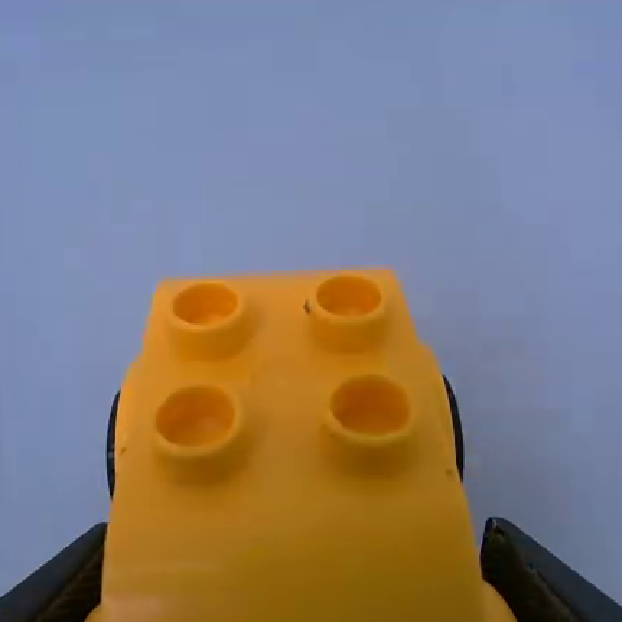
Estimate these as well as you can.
### In the gripper's own coordinates, how far up or down is the yellow taxi at (287, 455) from its approach axis? [centimeters]
up by 3.4 cm

